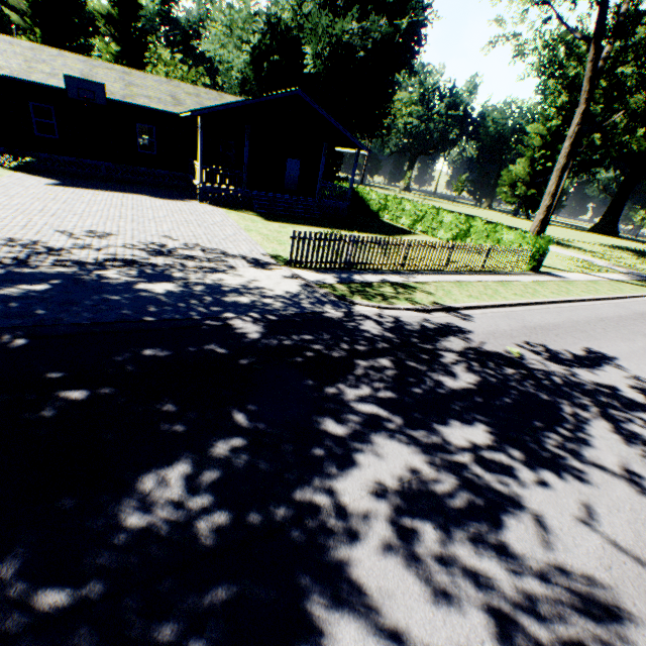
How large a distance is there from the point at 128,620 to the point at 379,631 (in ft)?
6.59

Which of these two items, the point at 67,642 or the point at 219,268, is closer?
the point at 67,642

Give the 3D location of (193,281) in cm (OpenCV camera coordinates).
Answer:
(-340, -110, 848)

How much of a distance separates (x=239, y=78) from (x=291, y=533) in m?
46.4

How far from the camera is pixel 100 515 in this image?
10.3 ft

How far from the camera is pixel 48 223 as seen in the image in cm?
1082

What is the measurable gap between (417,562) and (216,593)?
1923 millimetres

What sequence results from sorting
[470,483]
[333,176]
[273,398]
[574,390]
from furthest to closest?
1. [333,176]
2. [574,390]
3. [273,398]
4. [470,483]

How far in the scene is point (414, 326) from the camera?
8.41 metres

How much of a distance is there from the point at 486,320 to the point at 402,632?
871cm

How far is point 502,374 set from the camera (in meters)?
6.96

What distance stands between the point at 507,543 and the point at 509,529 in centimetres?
20

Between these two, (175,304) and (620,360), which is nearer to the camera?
(175,304)

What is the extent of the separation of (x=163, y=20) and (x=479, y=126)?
76.4 metres

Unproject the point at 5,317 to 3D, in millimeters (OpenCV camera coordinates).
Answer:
(-5548, -97, 5645)

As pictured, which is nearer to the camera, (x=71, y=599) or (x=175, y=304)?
(x=71, y=599)

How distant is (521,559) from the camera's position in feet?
11.3

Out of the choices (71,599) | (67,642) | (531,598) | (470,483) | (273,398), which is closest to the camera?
(67,642)

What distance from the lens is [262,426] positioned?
176 inches

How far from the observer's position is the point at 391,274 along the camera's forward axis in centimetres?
1220

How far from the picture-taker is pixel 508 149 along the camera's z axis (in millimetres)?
72625

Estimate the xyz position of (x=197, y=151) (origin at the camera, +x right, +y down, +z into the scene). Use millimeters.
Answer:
(-8505, -11579, 21859)

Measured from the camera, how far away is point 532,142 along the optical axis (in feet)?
199
